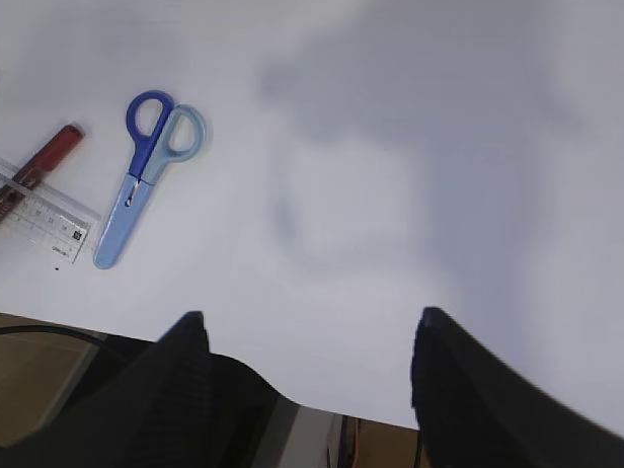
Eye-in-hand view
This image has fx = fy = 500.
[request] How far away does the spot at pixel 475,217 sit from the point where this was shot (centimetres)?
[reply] around 30.3 centimeters
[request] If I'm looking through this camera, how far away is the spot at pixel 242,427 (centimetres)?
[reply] around 67.7 centimeters
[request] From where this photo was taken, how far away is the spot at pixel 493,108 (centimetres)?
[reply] around 29.1 centimeters
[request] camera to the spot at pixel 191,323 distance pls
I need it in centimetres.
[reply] around 10.9 centimeters
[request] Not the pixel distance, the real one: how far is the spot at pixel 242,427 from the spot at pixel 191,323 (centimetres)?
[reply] around 62.0 centimeters
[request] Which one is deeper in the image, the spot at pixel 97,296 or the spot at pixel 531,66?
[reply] the spot at pixel 97,296
